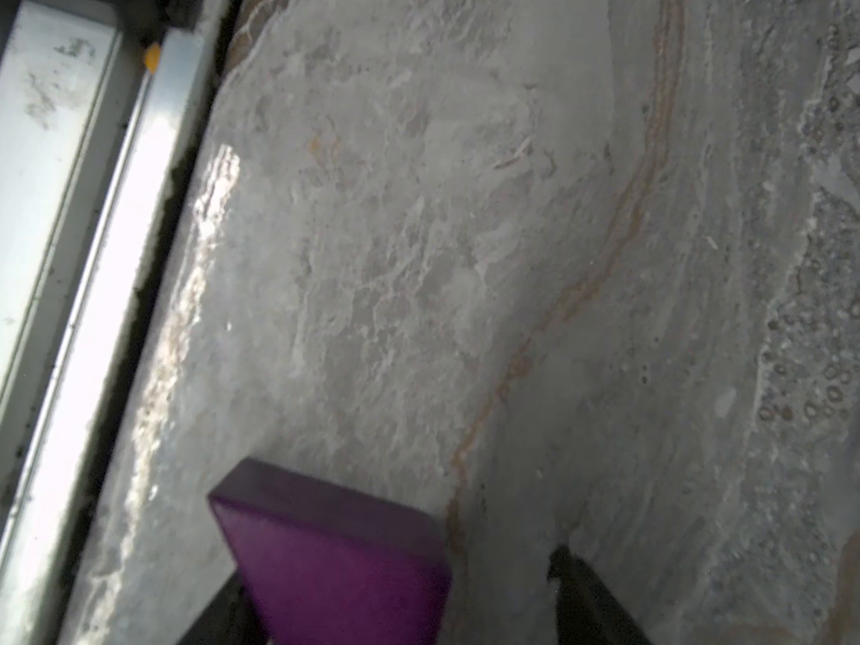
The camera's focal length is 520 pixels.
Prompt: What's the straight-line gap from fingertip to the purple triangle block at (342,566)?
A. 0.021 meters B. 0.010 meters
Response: A

